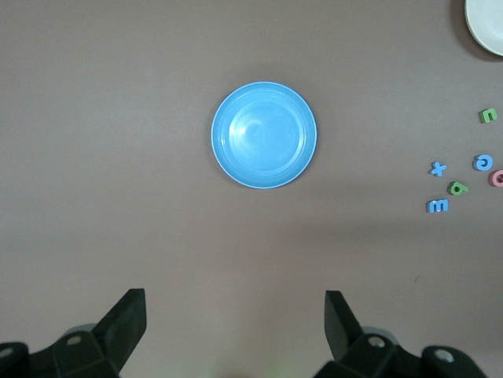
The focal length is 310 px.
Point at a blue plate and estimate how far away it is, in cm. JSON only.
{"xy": [264, 134], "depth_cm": 59.5}
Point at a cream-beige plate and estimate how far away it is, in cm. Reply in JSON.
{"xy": [487, 24], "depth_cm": 56.1}
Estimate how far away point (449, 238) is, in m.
0.627
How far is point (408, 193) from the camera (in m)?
0.614
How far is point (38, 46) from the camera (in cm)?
58.2
